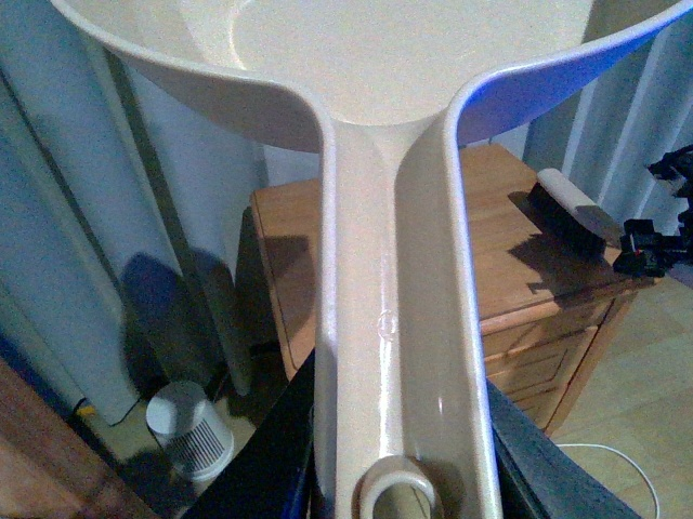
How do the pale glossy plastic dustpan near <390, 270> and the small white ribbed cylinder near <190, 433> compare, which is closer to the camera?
In the comparison between the pale glossy plastic dustpan near <390, 270> and the small white ribbed cylinder near <190, 433>, the closer to the camera is the pale glossy plastic dustpan.
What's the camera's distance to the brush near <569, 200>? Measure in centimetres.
The brush near <569, 200> appears at a camera distance of 56.9 centimetres.
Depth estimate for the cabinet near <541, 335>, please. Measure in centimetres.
The cabinet near <541, 335> sits 57.2 centimetres from the camera.
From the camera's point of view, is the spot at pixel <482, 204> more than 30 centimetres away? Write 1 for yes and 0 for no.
1
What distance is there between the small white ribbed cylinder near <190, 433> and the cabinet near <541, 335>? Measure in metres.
The 3D distance between the small white ribbed cylinder near <190, 433> and the cabinet near <541, 335> comes to 0.629 metres.
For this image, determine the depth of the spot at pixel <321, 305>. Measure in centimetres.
The z-distance from the camera to the spot at pixel <321, 305> is 7.7 centimetres.
